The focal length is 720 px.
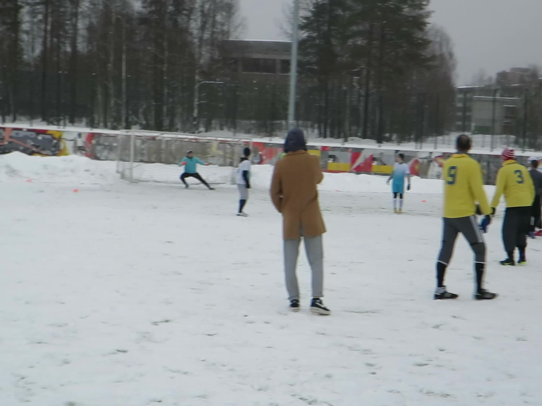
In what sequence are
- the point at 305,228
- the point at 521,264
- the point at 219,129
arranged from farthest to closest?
the point at 219,129 > the point at 521,264 > the point at 305,228

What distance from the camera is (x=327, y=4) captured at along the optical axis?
155 ft

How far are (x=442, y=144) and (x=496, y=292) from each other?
26.5 metres

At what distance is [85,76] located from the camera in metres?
40.9

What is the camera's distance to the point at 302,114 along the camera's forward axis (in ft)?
121

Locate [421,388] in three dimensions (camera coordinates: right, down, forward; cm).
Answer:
(106, 130, 498)

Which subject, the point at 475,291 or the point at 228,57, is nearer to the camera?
the point at 475,291

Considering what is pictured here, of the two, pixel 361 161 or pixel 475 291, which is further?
pixel 361 161

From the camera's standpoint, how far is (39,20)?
4862 centimetres

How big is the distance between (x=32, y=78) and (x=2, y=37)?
9.08 metres

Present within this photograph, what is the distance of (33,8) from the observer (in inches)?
1925

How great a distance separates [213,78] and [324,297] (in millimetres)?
39258

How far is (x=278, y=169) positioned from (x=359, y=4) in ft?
123

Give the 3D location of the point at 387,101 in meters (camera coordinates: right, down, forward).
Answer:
(6.20, -5.43, 38.09)

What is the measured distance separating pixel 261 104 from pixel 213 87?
3.04 meters

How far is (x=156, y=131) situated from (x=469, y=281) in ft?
80.3

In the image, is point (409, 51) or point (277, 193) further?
point (409, 51)

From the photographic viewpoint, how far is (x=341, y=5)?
4693 centimetres

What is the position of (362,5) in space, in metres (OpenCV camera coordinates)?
(5.41, -11.65, 42.04)

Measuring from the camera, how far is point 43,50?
45019 mm

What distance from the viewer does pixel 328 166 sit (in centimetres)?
3176

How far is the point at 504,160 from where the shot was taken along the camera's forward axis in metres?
10.8

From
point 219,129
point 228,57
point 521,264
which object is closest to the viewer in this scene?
point 521,264
